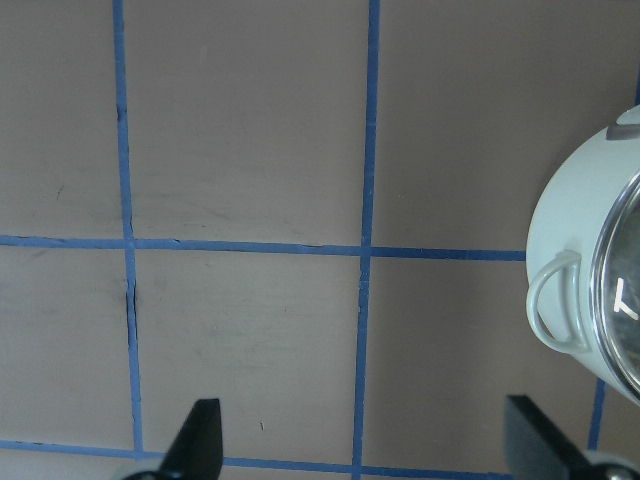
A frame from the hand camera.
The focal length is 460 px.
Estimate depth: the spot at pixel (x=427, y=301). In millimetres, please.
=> 459 mm
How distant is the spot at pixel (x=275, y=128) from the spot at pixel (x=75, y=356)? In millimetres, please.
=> 326 mm
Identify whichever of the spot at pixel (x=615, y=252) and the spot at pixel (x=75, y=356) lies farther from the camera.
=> The spot at pixel (x=75, y=356)
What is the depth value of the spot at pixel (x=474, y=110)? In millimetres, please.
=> 427 mm
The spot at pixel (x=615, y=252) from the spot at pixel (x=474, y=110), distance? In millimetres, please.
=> 178 mm
